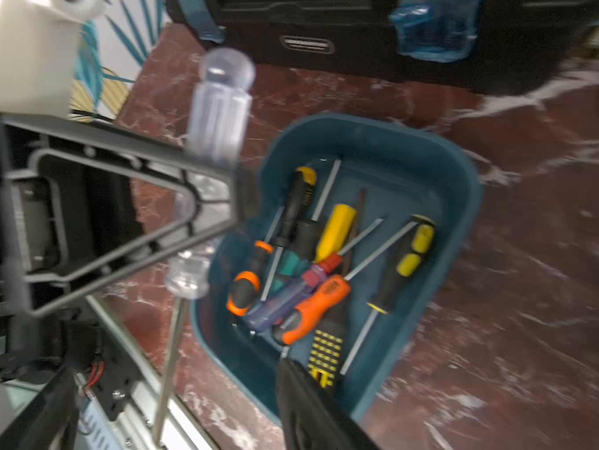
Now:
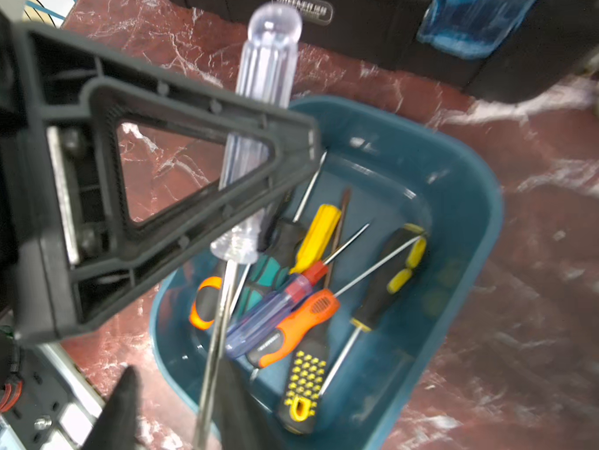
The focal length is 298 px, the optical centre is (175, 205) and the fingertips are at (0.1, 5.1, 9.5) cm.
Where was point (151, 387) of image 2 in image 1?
[200, 369]
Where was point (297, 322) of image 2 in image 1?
[313, 303]
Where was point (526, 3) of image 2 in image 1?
[468, 19]
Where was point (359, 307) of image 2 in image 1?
[377, 292]
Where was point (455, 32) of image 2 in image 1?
[426, 47]
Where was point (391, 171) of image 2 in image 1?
[403, 170]
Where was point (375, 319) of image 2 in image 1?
[389, 301]
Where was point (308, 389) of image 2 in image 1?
[326, 362]
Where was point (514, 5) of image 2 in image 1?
[459, 22]
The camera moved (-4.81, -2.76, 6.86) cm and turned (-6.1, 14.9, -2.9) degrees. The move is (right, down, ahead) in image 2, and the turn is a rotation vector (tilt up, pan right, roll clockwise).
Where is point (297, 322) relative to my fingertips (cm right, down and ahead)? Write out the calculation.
In image 1: (313, 303)
Lens distortion: small
With the camera's turn undone = (313, 303) rotated by (6.1, -14.9, 2.9) degrees = (221, 267)
Parallax in x = 221 − 297 = -76 px
Pixels from centre = 221 − 175 = 46 px
Depth = (focal length × move right − pixels from centre × move ahead) ÷ parallax = (298 × (-4.81) − 46 × 6.86) ÷ (-76) = (-1433.38 − 315.56) ÷ (-76) = -1748.94 ÷ (-76) = 23.0 cm
Right of the camera ≈ 9.5 cm
Down from the camera ≈ 8.4 cm
From the fingertips = (right, down, depth) − fingertips = (9.5, 8.4, 23.0) − (0.1, 5.1, 9.5) = (9.4, 3.3, 13.5) cm
Is that point where the fingertips would close? no
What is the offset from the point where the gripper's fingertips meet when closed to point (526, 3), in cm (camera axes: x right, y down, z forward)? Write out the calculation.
In image 1: (468, 19)
Lens distortion: small
With the camera's turn undone = (468, 19) rotated by (6.1, -14.9, 2.9) degrees = (365, 25)
Parallax in x = 365 − 526 = -161 px
Pixels from centre = 365 − 175 = 190 px
Depth = (focal length × move right − pixels from centre × move ahead) ÷ parallax = (298 × (-4.81) − 190 × 6.86) ÷ (-161) = (-1433.38 − 1303.4) ÷ (-161) = -2736.78 ÷ (-161) = 17.0 cm
Right of the camera ≈ 20.1 cm
Down from the camera ≈ -10.8 cm
From the fingertips = (right, down, depth) − fingertips = (20.1, -10.8, 17.0) − (0.1, 5.1, 9.5) = (20.0, -15.9, 7.5) cm
Is that point where the fingertips would close? no
